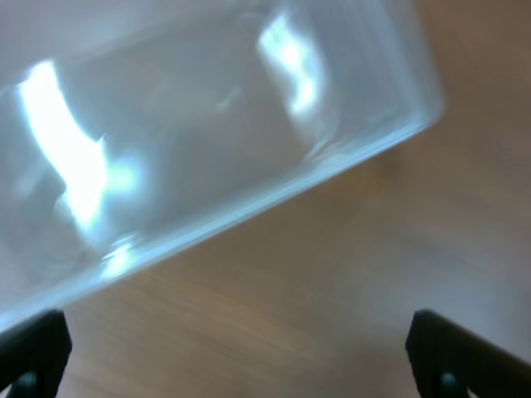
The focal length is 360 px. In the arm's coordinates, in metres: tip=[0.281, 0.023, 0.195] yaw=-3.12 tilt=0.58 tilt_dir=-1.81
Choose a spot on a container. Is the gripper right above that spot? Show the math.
Container: pixel (110, 123)
Where the gripper would land: (198, 264)
Error right in the image ≈ -0.076 m
Error up in the image ≈ 0.118 m
Image right, in the arm's axes = (cos(yaw), sin(yaw)) = (cos(-3.12), sin(-3.12)) = (-1.000, -0.022)
Image up, in the arm's axes = (-sin(yaw), cos(yaw)) = (0.022, -1.000)
Move = error right · image right + error up · image up = -0.076 · (-1.000, -0.022) + 0.118 · (0.022, -1.000) = (0.079, -0.116) m
Target = tip + move = (0.281, 0.023) + (0.079, -0.116) = (0.360, -0.093) m
Distance to move = √(0.079² + (-0.116)²) = 0.140 m
Lined up (within 0.02 m)? 0.140 ≥ 0.02, so no
